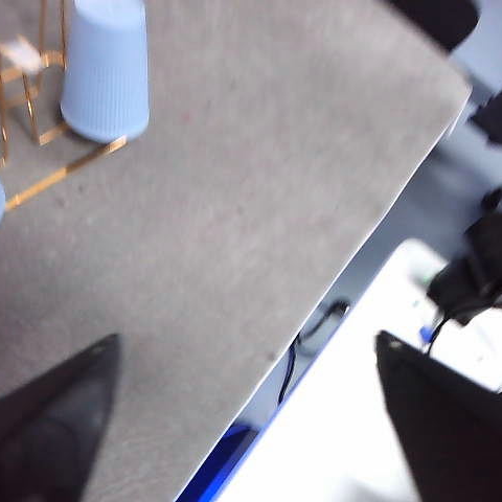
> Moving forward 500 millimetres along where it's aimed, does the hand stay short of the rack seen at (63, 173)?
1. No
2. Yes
1. No
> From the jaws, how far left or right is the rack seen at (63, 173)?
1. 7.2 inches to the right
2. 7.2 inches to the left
2. 7.2 inches to the left
